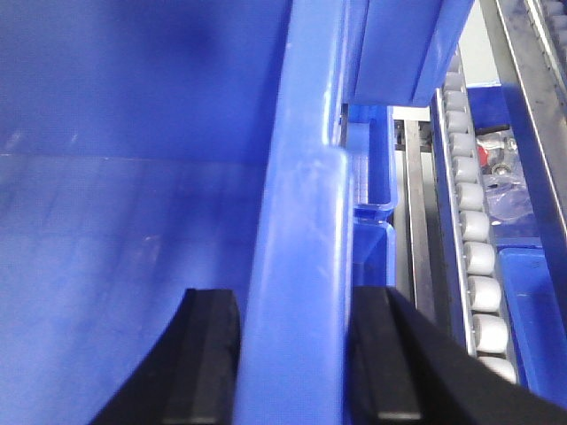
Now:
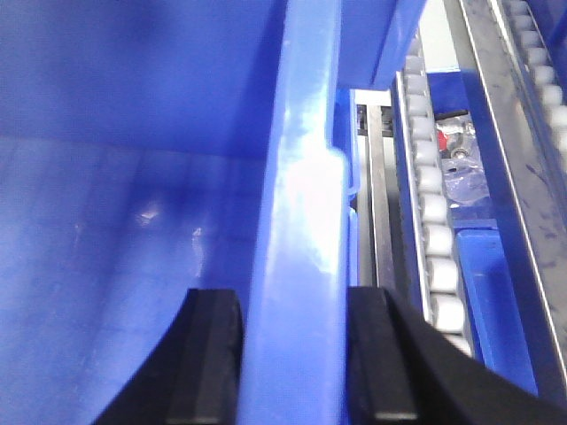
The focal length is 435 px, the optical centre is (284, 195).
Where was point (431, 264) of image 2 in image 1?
[473, 282]
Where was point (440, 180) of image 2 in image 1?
[482, 197]
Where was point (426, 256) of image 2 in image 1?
[468, 274]
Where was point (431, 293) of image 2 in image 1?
[472, 312]
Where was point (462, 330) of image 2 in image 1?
[505, 352]
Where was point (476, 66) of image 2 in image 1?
[517, 81]
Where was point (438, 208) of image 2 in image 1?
[479, 225]
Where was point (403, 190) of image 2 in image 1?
[443, 207]
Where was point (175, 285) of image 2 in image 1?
hidden
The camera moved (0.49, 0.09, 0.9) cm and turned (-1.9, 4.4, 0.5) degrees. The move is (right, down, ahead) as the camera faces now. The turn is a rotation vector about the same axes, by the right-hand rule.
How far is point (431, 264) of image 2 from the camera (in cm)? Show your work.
Match in image 1: (473, 282)
Lens distortion: small
Without the rotation = (473, 282) rotated by (1.9, -4.4, -0.5) degrees = (434, 263)
Parallax in x = 434 − 431 = 3 px, too small to triangulate
Estimated depth ≈ 40.6 cm
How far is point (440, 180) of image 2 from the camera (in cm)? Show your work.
Match in image 1: (482, 197)
Lens distortion: small
Without the rotation = (482, 197) rotated by (1.9, -4.4, -0.5) degrees = (443, 181)
Parallax in x = 443 − 440 = 3 px, too small to triangulate
Estimated depth ≈ 46.4 cm
